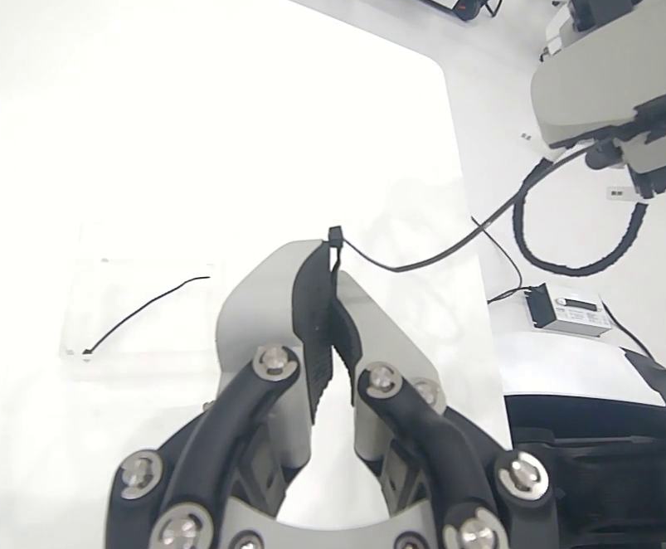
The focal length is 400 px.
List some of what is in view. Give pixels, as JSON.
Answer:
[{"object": "tie", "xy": [334, 240]}]

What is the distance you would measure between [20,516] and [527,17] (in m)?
3.529

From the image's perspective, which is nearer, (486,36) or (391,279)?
(391,279)

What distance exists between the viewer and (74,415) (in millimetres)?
230

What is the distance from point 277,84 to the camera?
17.75 inches

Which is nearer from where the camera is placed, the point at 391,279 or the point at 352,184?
the point at 391,279

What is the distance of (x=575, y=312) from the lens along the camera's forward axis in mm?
1232

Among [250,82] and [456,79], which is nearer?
[250,82]

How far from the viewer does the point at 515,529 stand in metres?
0.065

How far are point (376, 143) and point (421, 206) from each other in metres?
0.097

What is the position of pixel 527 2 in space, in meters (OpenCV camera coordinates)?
(1.451, -2.046, 2.880)

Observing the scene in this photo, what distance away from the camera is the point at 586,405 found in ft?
2.315

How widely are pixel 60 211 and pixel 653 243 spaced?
2.368 m

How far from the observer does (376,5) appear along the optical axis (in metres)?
2.053

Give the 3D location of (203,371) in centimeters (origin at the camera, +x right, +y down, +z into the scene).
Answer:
(-8.9, 6.7, 27.0)

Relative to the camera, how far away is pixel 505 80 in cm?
213.1

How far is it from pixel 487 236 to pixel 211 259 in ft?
4.254

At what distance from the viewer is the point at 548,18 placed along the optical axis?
287.2 cm
